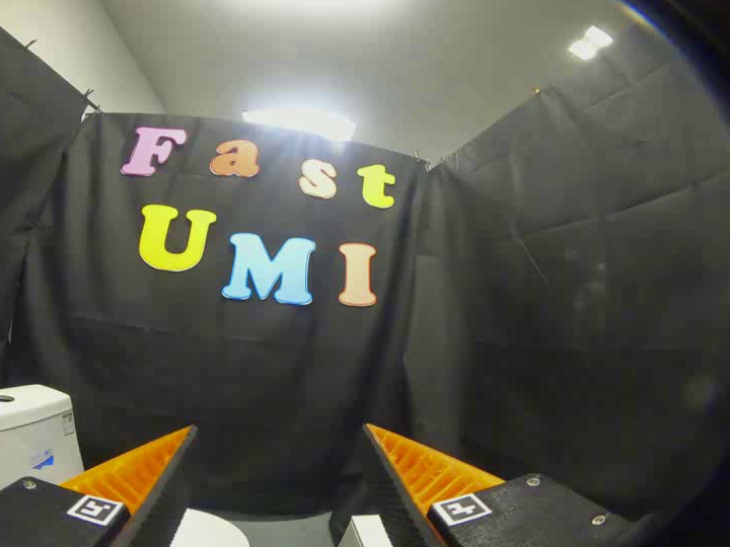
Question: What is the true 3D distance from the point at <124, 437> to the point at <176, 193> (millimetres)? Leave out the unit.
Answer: 1224

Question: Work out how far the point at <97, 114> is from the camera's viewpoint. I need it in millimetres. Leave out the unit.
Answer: 1171

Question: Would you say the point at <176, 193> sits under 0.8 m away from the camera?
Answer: No

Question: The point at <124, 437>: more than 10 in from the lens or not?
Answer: Yes

